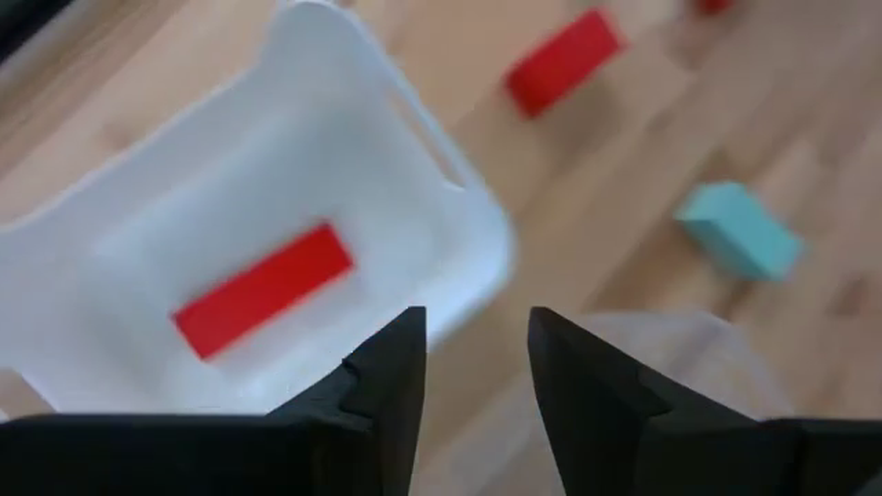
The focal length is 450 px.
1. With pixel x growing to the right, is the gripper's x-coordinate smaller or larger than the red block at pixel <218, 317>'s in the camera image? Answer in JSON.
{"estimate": "larger"}
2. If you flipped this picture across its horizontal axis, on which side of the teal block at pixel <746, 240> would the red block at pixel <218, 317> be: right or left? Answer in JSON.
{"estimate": "left"}
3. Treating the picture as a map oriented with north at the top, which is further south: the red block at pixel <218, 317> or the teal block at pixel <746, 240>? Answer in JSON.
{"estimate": "the red block"}
